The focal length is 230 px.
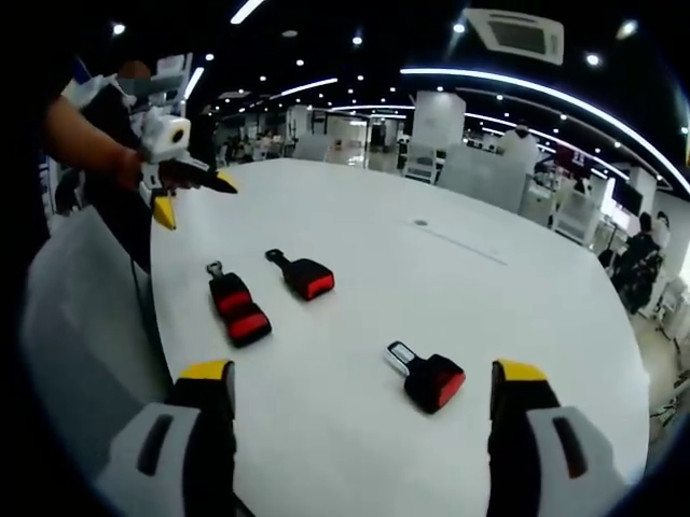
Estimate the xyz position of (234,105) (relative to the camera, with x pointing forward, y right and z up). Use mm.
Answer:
(4555, -3320, 4464)

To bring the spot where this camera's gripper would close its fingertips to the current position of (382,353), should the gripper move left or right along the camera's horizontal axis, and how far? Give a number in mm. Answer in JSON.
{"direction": "right", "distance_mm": 27}

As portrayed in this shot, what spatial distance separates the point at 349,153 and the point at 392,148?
1185 millimetres

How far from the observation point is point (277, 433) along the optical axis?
0.15 meters

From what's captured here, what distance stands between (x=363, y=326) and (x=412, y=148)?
10.611 ft

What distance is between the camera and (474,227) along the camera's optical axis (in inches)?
23.91

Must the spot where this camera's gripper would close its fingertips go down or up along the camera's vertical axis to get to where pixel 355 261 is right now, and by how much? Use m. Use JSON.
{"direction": "up", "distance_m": 0.068}

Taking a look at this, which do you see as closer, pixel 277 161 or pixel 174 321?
pixel 174 321

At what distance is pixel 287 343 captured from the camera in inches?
9.35

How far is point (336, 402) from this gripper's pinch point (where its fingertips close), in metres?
0.09

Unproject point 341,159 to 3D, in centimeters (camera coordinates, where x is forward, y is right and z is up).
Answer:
(556.3, -32.0, 276.1)

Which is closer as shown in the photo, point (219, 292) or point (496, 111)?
point (219, 292)

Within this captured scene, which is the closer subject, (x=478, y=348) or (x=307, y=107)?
(x=478, y=348)

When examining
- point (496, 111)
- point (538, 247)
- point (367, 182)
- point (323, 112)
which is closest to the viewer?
point (538, 247)

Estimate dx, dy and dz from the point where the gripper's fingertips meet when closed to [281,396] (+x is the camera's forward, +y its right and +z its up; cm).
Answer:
(5.5, -7.1, -6.2)

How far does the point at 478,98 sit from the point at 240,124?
625.8 centimetres

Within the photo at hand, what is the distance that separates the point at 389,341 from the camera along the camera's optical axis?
0.821ft

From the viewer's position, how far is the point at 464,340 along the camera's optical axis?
0.25m

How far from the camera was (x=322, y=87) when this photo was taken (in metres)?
4.73

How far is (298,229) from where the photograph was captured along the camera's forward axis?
49.2 cm

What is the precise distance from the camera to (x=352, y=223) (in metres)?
0.54

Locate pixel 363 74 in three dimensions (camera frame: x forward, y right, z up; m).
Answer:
(3.977, 0.246, 4.463)

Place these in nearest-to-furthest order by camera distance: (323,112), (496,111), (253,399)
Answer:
(253,399) → (496,111) → (323,112)

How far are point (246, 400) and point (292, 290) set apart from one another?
17.3 cm

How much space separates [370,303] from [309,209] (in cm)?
39.7

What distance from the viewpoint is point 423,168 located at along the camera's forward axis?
281.5 centimetres

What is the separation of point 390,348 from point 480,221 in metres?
0.62
